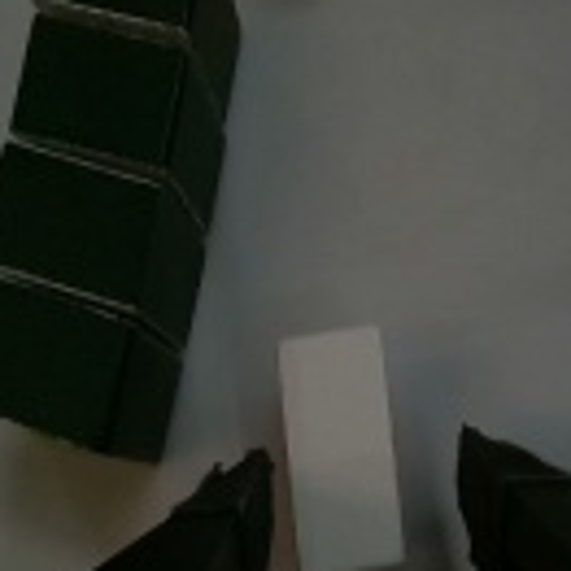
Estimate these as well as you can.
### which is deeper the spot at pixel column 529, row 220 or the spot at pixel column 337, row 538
the spot at pixel column 529, row 220

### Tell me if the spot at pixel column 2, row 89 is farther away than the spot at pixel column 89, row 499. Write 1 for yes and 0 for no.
1

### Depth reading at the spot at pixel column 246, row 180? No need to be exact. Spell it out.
nineteen centimetres

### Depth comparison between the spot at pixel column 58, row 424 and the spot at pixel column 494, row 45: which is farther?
the spot at pixel column 494, row 45

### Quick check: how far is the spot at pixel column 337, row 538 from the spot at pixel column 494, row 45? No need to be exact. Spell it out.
eleven centimetres

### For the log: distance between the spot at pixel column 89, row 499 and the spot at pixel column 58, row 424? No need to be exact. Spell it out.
four centimetres

